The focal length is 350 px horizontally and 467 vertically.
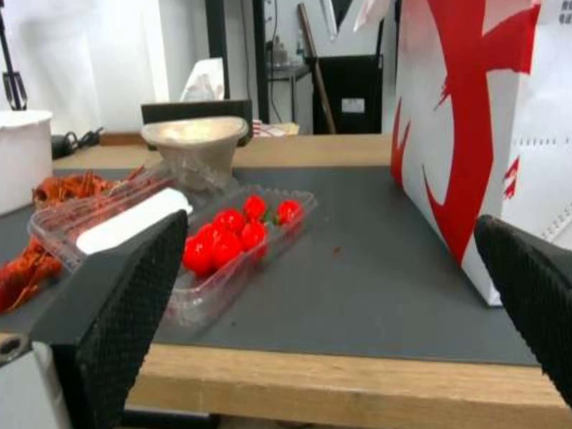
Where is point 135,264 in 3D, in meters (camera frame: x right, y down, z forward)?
(-0.040, 0.010, 0.094)

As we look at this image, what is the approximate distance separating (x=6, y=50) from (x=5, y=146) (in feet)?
1.598

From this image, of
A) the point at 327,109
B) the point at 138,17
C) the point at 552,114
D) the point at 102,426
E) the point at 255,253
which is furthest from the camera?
the point at 327,109

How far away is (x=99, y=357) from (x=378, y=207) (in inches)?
15.92

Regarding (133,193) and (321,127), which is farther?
(321,127)

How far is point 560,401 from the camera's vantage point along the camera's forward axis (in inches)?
7.48

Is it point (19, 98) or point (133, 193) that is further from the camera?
point (19, 98)

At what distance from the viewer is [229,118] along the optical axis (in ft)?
1.975

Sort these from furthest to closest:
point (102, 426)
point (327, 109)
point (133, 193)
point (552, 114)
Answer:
point (327, 109)
point (133, 193)
point (552, 114)
point (102, 426)

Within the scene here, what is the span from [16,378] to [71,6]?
3.341ft

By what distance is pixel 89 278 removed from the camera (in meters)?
0.088

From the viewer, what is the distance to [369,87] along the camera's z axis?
272.5 cm

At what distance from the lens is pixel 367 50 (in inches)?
106.68

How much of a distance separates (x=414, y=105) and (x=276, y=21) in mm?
2540

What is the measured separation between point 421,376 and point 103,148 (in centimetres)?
87.1

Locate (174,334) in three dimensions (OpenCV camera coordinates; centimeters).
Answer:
(-8.6, 7.0, 27.4)

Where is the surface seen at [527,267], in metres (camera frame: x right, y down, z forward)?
(0.063, 0.010, 0.088)

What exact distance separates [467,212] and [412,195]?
136mm

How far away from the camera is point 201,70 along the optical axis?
794 millimetres

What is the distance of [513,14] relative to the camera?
22.0 cm

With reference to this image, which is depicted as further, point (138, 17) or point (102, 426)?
point (138, 17)

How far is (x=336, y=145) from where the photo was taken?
74.2 cm

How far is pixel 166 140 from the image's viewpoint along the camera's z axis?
18.78 inches
